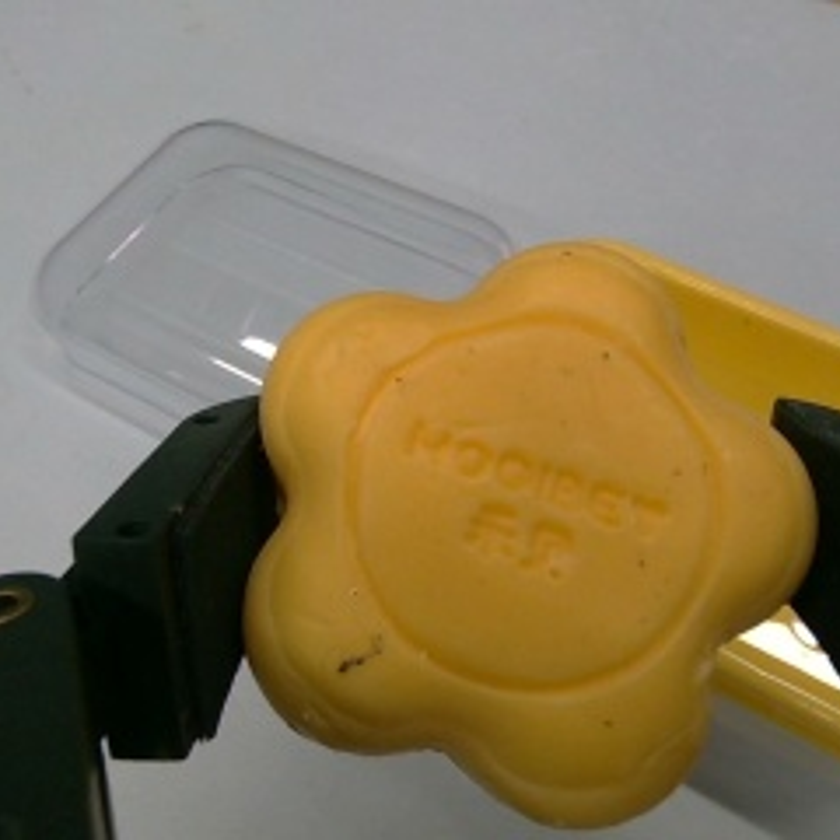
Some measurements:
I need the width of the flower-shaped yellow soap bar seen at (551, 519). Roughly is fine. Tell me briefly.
The flower-shaped yellow soap bar seen at (551, 519): about 5 centimeters.
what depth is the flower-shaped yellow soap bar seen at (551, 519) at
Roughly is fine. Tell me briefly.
I'd say 7 centimeters.
